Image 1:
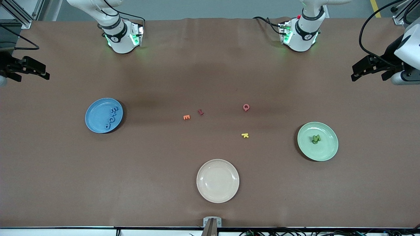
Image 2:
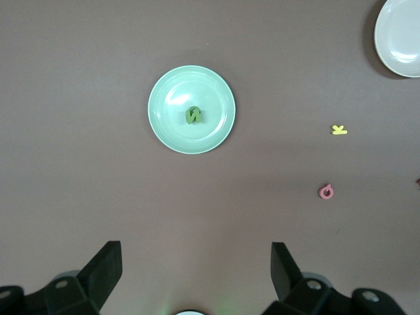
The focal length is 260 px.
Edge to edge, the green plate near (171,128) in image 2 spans 20 cm.
